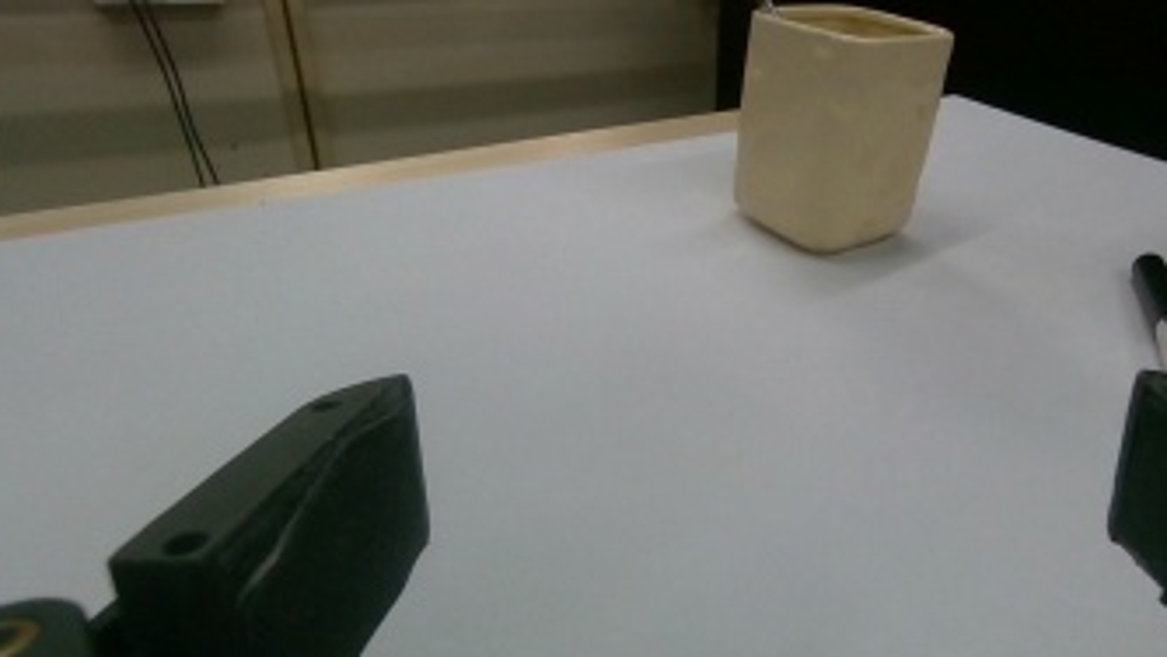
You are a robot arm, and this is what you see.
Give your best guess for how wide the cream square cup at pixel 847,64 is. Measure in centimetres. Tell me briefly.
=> 9.7 cm, roughly.
